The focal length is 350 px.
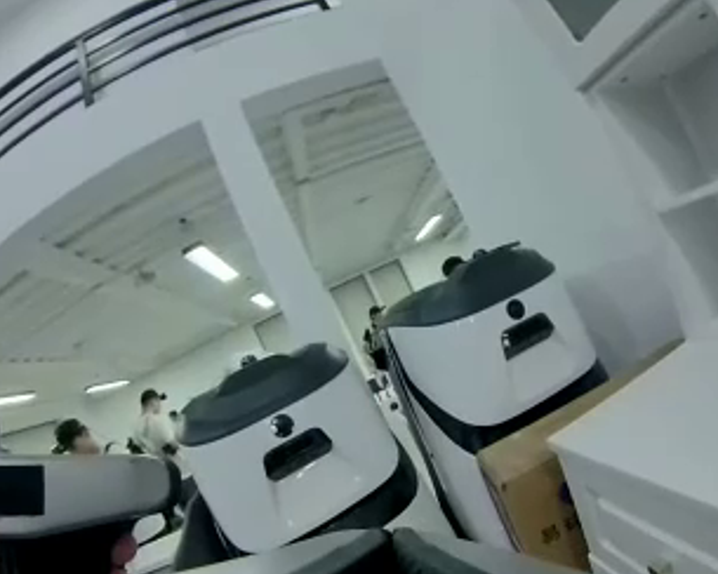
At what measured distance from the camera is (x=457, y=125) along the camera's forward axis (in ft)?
5.359

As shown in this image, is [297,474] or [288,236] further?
[288,236]

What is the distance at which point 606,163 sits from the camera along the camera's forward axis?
0.909 meters

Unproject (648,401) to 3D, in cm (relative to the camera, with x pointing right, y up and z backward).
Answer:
(44.4, -15.7, -42.6)

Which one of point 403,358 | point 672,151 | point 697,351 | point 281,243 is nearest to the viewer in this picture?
point 697,351

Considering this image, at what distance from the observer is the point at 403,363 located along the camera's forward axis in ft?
3.641

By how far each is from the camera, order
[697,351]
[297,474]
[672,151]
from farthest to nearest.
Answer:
[297,474]
[672,151]
[697,351]

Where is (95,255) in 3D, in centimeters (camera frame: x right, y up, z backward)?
(-240.2, 37.3, -293.2)

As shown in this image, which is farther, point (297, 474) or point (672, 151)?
point (297, 474)

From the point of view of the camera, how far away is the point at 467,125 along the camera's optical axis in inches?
61.07

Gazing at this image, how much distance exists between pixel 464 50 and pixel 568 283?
1.024 meters

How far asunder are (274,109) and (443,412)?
204.7 centimetres

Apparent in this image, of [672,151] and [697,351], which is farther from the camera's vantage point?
[672,151]

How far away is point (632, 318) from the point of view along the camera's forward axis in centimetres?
97.2

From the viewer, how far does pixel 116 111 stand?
74.63 inches

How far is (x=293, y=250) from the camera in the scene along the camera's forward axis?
6.065ft

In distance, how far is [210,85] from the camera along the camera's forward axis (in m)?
1.980

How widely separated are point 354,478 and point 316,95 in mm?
2204

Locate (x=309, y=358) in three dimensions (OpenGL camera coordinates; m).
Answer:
(-0.132, -0.187, -0.921)

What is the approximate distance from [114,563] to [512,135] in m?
1.533

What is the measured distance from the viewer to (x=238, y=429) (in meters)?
0.806

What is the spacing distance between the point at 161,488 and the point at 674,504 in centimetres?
46.1

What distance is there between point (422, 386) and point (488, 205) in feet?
3.326
